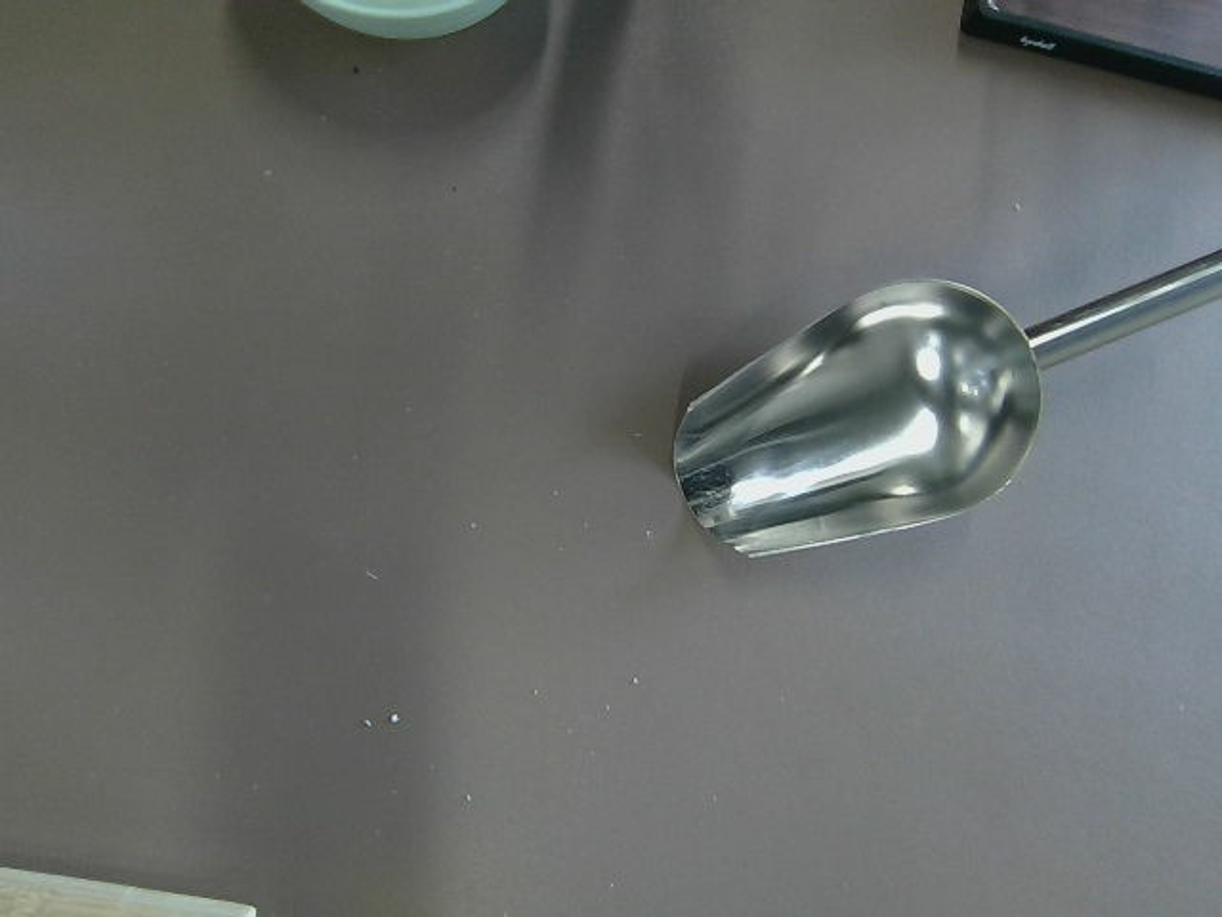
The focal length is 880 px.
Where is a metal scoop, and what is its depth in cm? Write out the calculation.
Position in the image: (892, 415)
Edges: (697, 521), (1111, 295)
Span in pixels = sqrt((1111 - 697)^2 + (521 - 295)^2) = 472 px
Physical span ≈ 19.3 cm
Depth = focal length * physical span / span in pixels = 880 * 19.3 / 472 = 36.0 cm
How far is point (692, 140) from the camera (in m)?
0.392
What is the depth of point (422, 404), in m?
0.377
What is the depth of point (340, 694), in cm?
36.9
